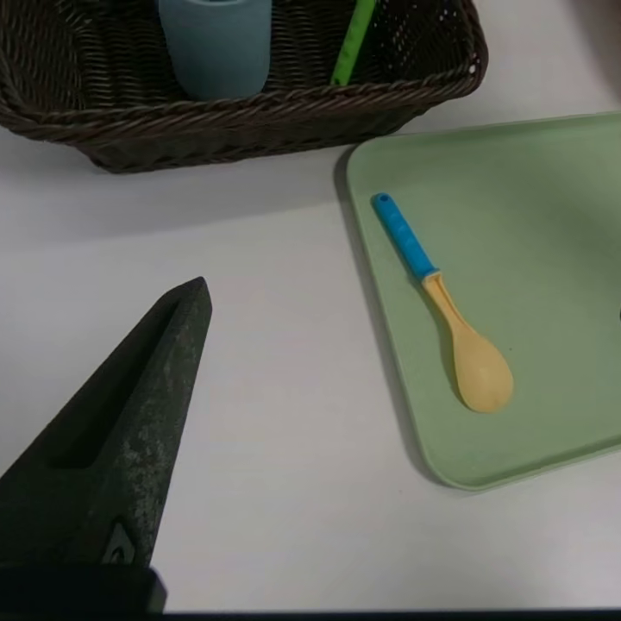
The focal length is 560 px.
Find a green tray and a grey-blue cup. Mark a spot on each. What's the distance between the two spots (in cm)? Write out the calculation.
Green tray: pixel (565, 208), depth ~ 45.4 cm
Grey-blue cup: pixel (216, 28), depth ~ 32.7 cm
Gap in the image plane ~ 26.3 cm
Depth gap = 45.4 - 32.7 = 12.7 cm
Straight-line distance = sqrt(gap in the image plane**2 + depth gap**2) = sqrt(26.3**2 + 12.7**2) = 29.2 cm
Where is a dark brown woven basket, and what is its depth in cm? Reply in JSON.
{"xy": [78, 84], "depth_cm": 39.4}
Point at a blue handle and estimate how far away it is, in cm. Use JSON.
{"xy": [388, 212], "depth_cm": 41.3}
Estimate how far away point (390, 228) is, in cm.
41.2
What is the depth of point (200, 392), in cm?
35.9
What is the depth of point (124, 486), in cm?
7.8
